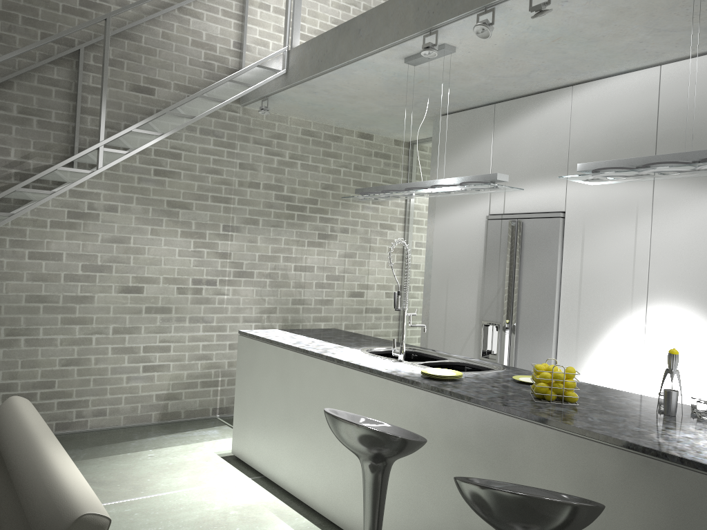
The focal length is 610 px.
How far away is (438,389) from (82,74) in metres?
3.97

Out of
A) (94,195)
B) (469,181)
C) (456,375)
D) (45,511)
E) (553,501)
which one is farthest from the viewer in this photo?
(94,195)

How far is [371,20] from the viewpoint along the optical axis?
420 cm

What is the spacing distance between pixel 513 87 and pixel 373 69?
1.14 metres

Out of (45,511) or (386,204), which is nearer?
(45,511)

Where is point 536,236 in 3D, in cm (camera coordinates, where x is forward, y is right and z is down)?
(478, 142, -22)

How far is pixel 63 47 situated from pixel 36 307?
2.11 m

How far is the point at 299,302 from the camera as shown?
20.8ft

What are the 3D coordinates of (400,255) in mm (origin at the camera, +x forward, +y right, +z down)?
(7111, 549, -108)

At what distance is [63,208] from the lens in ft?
16.4

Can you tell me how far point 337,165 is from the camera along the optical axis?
21.5ft

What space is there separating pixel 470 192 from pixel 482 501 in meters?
2.38

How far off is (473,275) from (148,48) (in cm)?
347

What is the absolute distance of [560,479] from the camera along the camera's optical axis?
7.77ft

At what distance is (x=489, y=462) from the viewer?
105 inches

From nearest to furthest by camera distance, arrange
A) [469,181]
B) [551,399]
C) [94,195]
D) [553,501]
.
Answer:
[553,501] < [551,399] < [469,181] < [94,195]

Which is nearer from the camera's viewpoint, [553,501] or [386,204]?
[553,501]

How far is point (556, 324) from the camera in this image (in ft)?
15.2

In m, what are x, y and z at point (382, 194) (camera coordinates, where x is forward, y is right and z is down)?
(4.28, 0.20, -0.49)

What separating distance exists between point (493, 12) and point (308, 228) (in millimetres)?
3433

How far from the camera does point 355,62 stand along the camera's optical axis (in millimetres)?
4424

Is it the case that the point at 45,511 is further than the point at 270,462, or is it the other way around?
the point at 270,462

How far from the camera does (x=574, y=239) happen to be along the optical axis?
4.54 meters
